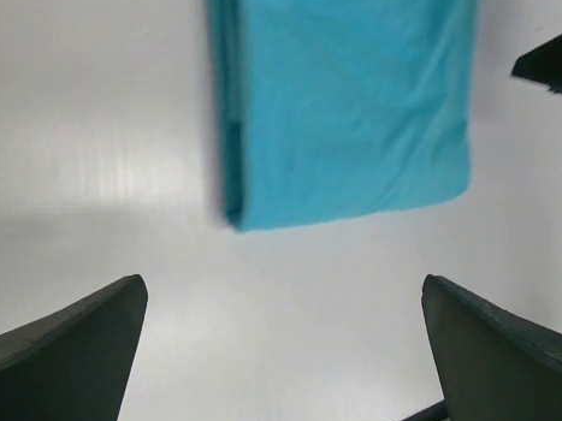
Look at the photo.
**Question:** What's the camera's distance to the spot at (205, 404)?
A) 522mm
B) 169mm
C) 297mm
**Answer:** C

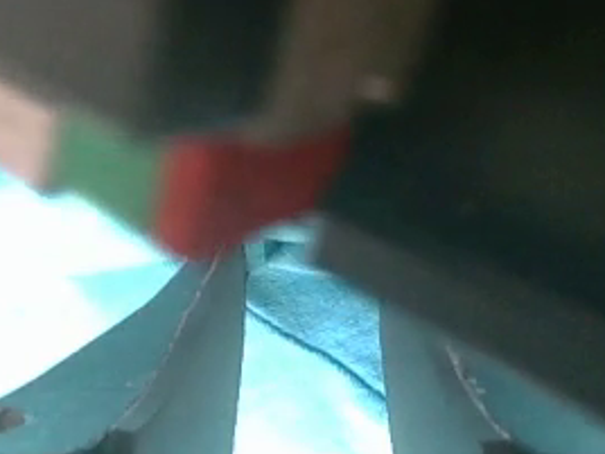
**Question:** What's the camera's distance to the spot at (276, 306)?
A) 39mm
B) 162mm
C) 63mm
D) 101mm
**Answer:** B

